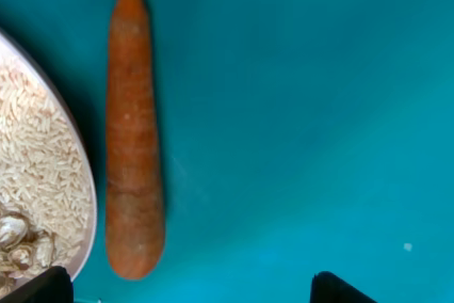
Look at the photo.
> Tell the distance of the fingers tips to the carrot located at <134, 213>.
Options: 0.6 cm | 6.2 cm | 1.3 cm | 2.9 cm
6.2 cm
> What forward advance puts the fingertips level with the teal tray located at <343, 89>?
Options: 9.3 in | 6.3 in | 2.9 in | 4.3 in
2.9 in
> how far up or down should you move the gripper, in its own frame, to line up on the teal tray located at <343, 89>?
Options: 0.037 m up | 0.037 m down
0.037 m up
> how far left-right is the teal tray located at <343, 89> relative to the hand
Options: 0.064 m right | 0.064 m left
0.064 m right
